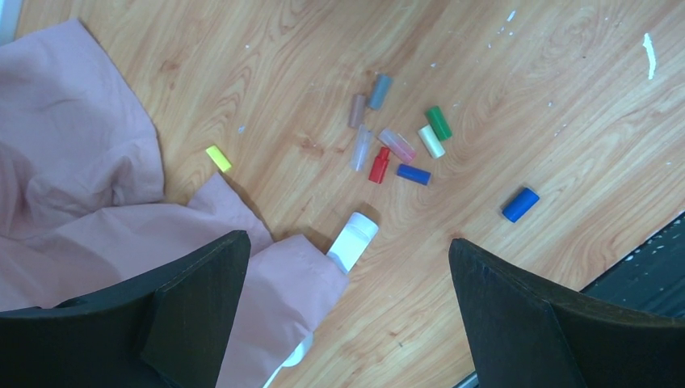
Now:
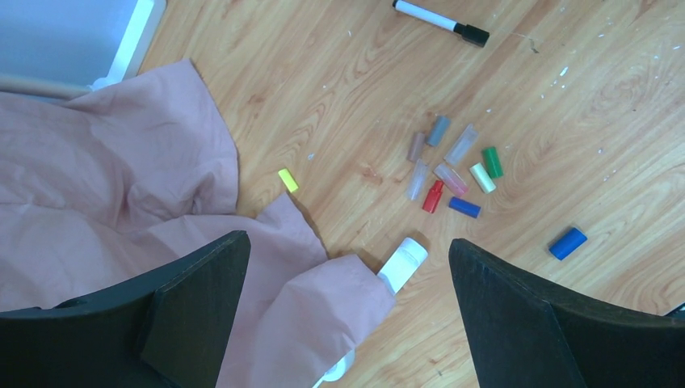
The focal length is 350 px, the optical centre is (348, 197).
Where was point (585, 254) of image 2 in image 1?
[537, 214]
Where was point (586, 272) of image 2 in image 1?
[538, 232]
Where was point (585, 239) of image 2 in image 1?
[537, 199]
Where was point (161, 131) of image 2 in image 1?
[59, 110]
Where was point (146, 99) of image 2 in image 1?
[30, 71]
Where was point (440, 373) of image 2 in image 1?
[401, 344]
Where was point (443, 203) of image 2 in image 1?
[390, 171]
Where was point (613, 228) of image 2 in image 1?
[564, 185]
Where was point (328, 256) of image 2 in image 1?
[273, 239]
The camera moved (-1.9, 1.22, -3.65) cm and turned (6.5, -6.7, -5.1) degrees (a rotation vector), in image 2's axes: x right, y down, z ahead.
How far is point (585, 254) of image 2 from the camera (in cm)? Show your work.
Match in image 1: (537, 214)
Lens distortion: small
With the camera's turn undone = (537, 214) rotated by (-6.5, 6.7, 5.1) degrees = (593, 277)
Disparity in y = 277 - 254 = 23 px
Pixels from centre = 277 - 197 = 80 px
Depth = (focal length · move down - pixels from centre · move ahead) / disparity = (350 · 1.22 - 80 · (-3.65)) / 23 = (427 - (-292)) / 23 = 719 / 23 = 31.3 cm
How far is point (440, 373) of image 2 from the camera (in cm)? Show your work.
Match in image 1: (401, 344)
Lens distortion: small
With the camera's turn undone = (401, 344) rotated by (-6.5, 6.7, 5.1) degrees = (432, 404)
Disparity in y = 404 - 373 = 31 px
Pixels from centre = 404 - 197 = 207 px
Depth = (focal length · move down - pixels from centre · move ahead) / disparity = (350 · 1.22 - 207 · (-3.65)) / 31 = (427 - (-755.55)) / 31 = 1182.55 / 31 = 38.1 cm
